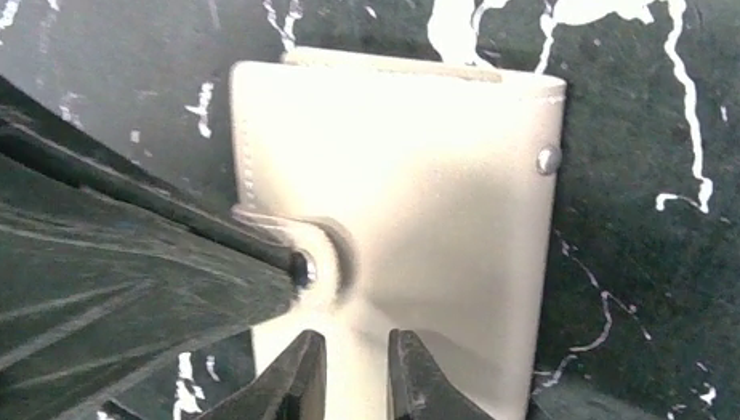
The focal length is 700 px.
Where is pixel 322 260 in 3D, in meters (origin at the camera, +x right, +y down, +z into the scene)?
(-0.011, 0.012, 0.169)

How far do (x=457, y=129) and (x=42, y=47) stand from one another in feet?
0.500

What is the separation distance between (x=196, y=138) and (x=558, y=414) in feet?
0.419

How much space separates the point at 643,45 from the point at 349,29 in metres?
0.068

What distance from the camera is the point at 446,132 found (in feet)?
0.492

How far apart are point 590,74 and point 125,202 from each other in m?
0.097

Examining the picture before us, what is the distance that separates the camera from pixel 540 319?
6.60 inches

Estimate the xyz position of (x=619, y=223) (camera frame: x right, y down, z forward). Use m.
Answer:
(0.055, 0.003, 0.152)

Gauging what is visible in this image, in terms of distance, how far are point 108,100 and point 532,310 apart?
146 millimetres

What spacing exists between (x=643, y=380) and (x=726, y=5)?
0.273 ft

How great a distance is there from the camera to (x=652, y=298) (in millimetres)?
152

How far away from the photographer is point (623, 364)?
0.524 ft

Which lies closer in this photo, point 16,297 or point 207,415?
point 207,415

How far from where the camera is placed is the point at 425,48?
0.164 metres

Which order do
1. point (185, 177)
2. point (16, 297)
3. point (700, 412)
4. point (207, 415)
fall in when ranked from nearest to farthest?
point (207, 415)
point (16, 297)
point (700, 412)
point (185, 177)

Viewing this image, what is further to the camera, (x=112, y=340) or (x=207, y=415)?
(x=112, y=340)

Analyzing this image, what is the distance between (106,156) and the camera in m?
0.143

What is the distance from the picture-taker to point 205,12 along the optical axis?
0.192 metres

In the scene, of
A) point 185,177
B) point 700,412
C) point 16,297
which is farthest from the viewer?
point 185,177

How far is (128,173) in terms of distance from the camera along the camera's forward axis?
14.4 centimetres

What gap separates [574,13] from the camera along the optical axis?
145 mm

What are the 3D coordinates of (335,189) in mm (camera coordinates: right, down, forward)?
(-8, -4, 168)

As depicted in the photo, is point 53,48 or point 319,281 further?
point 53,48
